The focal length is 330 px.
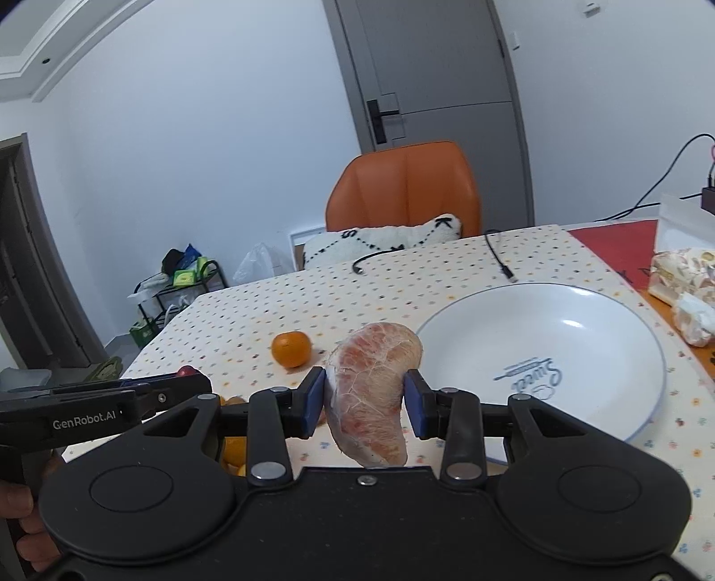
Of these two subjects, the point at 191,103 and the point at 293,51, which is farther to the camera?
the point at 191,103

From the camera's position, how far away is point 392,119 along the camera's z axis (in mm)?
1526

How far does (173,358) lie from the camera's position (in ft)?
1.379

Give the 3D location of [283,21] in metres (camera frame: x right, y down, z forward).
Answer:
(-0.445, -1.447, 1.279)

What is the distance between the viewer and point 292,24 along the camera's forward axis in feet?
4.238

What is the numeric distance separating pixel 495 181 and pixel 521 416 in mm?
1814

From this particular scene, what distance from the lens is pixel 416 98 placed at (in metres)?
1.465

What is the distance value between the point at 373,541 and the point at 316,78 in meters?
1.832

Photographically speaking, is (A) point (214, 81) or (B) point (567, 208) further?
(A) point (214, 81)

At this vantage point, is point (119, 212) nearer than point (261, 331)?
No

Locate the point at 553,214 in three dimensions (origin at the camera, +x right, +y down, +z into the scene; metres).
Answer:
(0.923, -0.399, 1.446)

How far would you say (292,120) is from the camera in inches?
60.98

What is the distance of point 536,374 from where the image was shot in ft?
0.796

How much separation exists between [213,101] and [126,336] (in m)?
1.983

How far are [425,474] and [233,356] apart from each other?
15.08 inches

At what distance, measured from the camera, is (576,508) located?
0.130ft

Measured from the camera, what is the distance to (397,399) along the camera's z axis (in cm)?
12.1
